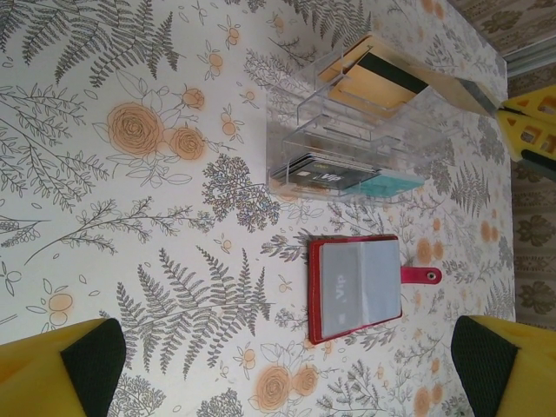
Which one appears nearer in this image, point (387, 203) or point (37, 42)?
point (37, 42)

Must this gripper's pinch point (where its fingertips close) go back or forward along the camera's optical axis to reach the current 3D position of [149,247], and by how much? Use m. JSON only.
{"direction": "forward", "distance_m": 0.158}

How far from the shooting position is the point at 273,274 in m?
0.32

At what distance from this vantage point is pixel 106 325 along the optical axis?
86 mm

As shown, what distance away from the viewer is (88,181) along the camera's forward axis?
230mm

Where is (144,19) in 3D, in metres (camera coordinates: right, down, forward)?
(-0.107, -0.148, 0.262)

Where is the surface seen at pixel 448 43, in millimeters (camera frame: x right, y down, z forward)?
(292, -288, 584)

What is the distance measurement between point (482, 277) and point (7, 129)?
0.67 m

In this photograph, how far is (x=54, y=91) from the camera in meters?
0.22

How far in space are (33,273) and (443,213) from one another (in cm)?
51.8

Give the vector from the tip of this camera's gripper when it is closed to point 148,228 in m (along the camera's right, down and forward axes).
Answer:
(-0.100, -0.020, 0.159)

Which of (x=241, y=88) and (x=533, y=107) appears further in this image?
(x=241, y=88)

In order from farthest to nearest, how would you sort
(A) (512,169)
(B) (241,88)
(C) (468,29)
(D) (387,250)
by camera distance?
(A) (512,169) > (C) (468,29) > (D) (387,250) > (B) (241,88)

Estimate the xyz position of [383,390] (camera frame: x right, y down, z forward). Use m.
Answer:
(0.124, 0.219, 0.405)

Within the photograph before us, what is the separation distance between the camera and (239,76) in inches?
12.27

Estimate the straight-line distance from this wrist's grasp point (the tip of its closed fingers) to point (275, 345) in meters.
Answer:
0.24

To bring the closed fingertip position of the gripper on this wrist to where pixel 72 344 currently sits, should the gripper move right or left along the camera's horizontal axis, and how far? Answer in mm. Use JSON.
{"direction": "left", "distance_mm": 48}

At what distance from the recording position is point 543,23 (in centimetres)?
68.4

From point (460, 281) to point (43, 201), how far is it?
1.852 feet

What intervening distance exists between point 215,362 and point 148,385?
0.179 ft

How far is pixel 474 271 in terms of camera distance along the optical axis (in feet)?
1.89

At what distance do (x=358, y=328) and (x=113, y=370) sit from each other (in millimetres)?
326

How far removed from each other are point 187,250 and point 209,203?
0.04 meters

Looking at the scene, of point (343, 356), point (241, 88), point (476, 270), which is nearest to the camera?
point (241, 88)

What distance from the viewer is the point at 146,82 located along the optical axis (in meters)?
0.26

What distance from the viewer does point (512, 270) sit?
0.68m
